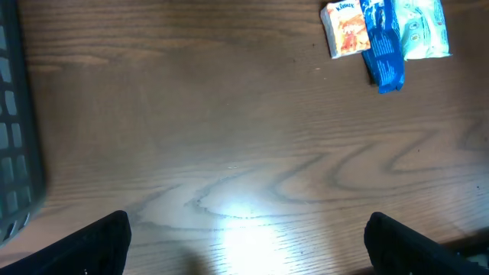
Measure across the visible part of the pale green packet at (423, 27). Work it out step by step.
Real span ≈ 7.0 cm
Edge pixels: (399, 31), (444, 24)
Span in the image = √((444 − 399)² + (31 − 24)²) = 46 px
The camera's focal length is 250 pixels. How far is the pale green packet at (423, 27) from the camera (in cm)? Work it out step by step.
Depth = focal length × real span ÷ span in the image = 250 × 7.0 ÷ 46 = 38.0 cm
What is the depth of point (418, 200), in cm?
41.2
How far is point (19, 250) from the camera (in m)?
0.321
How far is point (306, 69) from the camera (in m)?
0.373
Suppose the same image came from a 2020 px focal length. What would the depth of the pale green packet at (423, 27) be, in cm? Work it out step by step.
Depth = focal length × real span ÷ span in the image = 2020 × 7.0 ÷ 46 = 307.4 cm
